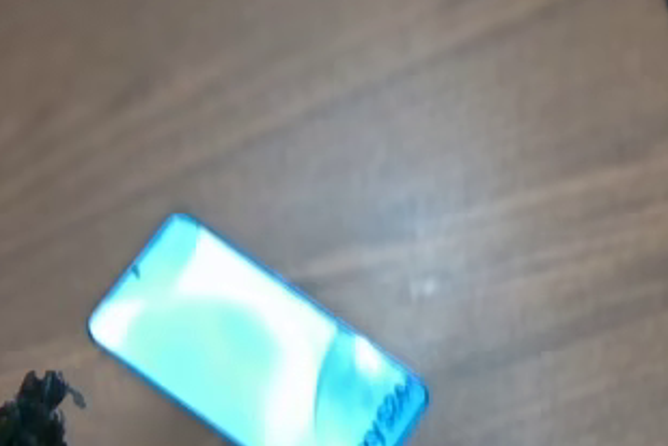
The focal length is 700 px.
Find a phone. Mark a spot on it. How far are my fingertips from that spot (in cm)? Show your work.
Where the fingertips would meet: at (398, 436), depth ≈ 9.5 cm
Phone: at (227, 339), depth ≈ 33.7 cm
Ahead = object depth - fingertip depth = 33.7 - 9.5 = 24.2 cm
Right of the fingertips ≈ -8.5 cm
Down from the fingertips ≈ 3.9 cm
Distance = sqrt(ahead^2 + right^2 + down^2) = sqrt(24.2^2 + (-8.5)^2 + 3.9^2) = 25.9 cm
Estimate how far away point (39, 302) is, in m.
0.340
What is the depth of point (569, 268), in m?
0.372
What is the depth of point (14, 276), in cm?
34.1
